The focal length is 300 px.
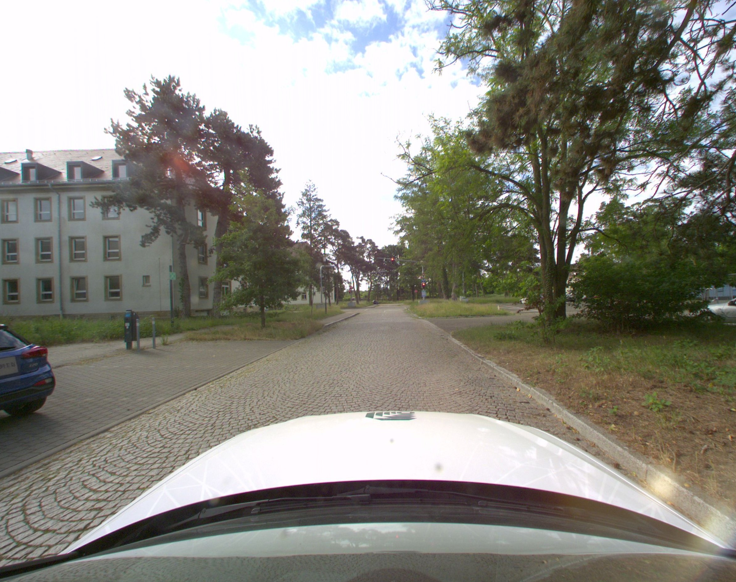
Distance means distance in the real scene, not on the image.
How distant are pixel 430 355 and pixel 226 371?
5148mm

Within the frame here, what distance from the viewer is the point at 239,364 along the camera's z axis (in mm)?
8414

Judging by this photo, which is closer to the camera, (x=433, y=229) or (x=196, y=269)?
(x=433, y=229)

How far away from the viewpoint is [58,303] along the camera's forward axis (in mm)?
27784

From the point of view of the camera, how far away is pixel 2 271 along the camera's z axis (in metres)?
28.3

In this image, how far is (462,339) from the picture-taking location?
974 cm

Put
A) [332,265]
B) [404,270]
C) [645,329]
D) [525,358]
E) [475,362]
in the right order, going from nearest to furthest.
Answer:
[525,358], [475,362], [645,329], [332,265], [404,270]

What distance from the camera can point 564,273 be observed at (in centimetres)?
1002

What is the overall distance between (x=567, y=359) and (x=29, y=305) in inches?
1575

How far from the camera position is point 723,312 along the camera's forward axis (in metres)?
8.40

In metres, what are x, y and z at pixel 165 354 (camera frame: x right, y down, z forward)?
(-6.59, 2.07, 10.21)

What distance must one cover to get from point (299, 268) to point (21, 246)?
93.8ft

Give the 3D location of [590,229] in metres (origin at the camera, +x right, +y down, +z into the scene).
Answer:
(8.15, -2.21, 10.51)

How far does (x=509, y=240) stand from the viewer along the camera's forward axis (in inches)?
437

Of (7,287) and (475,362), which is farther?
(7,287)

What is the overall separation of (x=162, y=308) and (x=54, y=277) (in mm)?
9825

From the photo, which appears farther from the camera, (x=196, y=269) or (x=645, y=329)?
(x=196, y=269)

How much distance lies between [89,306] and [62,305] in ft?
7.49

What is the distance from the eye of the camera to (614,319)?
349 inches

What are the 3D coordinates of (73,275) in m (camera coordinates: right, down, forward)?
(-25.37, -1.31, 27.71)

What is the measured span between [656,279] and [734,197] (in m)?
2.44

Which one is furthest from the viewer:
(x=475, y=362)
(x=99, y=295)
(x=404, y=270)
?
(x=404, y=270)

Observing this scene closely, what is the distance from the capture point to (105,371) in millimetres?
7947
